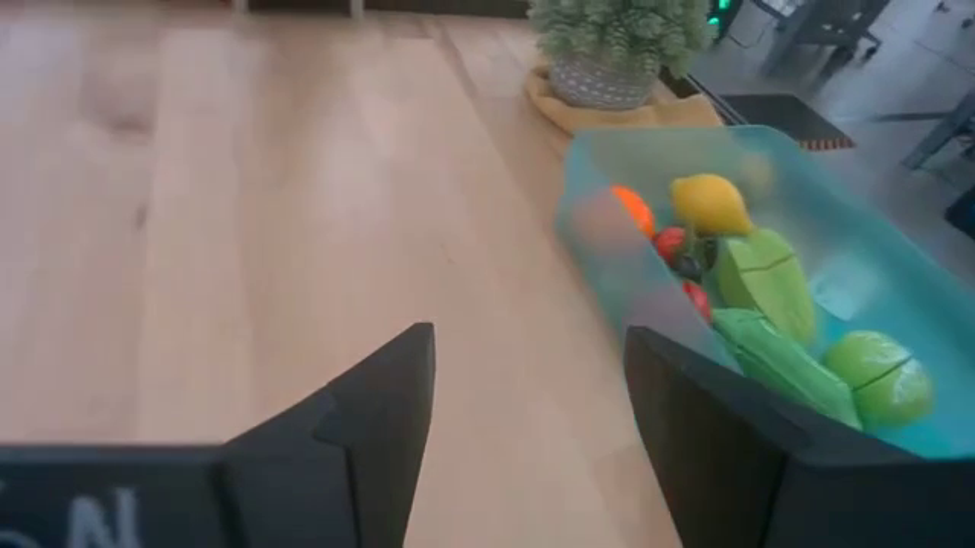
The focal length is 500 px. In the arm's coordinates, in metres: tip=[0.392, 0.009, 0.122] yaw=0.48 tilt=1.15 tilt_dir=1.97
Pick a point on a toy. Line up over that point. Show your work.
Toy: pixel (869, 360)
Spot straight below the gripper: (453, 541)
Gap right in the image ≈ 0.219 m
Gap up in the image ≈ 0.089 m
Image right, in the arm's axes = (cos(yaw), sin(yaw)) = (cos(0.48), sin(0.48)) = (0.887, 0.462)
Image up, in the arm's axes = (-sin(yaw), cos(yaw)) = (-0.462, 0.887)
Move = gap right * image right + gap up * image up = 0.219 * (0.887, 0.462) + 0.089 * (-0.462, 0.887) = (0.153, 0.180) m
New position = tip + move = (0.392, 0.009) + (0.153, 0.180) = (0.545, 0.189) m
Length of the move = sqrt(0.153^2 + 0.180^2) = 0.236 m
Already lined up (within 0.02 m)? 0.236 >= 0.02, so no
